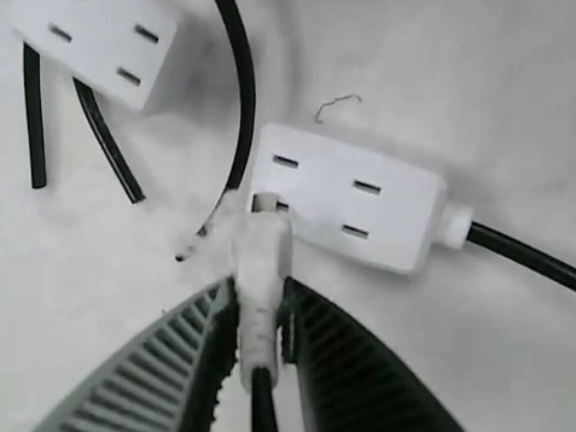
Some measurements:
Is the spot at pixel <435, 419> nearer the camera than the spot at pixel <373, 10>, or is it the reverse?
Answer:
The spot at pixel <435, 419>.
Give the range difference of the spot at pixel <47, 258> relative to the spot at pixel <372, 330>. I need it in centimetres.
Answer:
3.2 centimeters.
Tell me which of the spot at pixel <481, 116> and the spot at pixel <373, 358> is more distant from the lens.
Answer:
The spot at pixel <481, 116>.
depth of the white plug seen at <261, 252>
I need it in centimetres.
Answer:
12.5 centimeters.
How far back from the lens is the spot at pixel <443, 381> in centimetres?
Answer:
16.3 centimeters.
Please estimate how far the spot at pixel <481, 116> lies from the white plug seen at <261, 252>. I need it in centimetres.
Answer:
6.5 centimeters.
